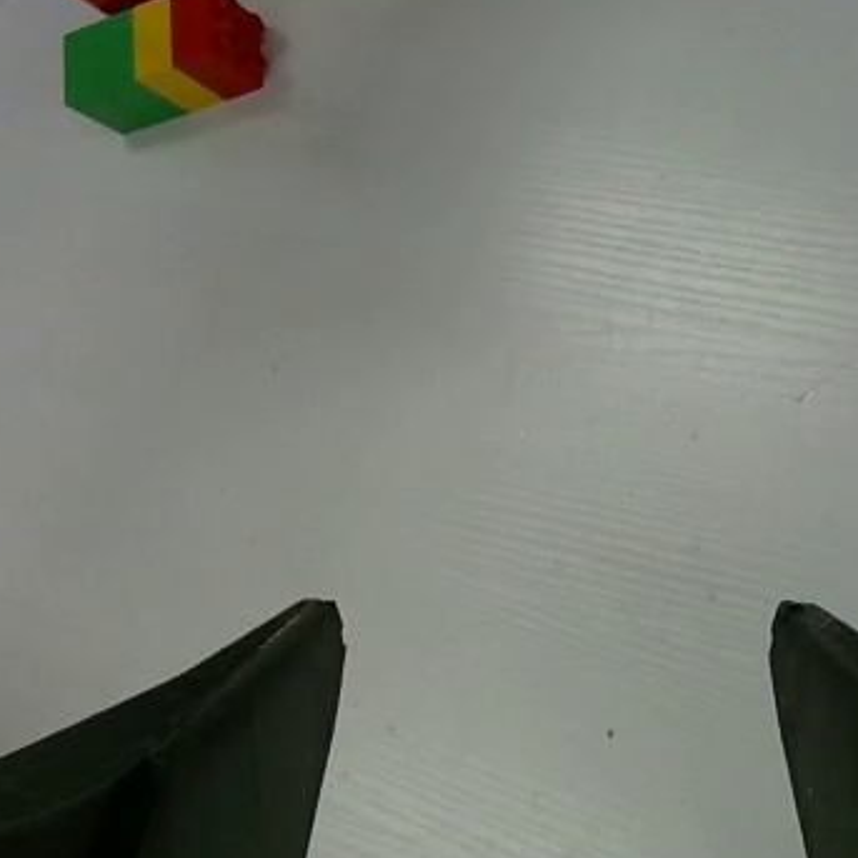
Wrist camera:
distance from fingertips to the green brick = 354 mm
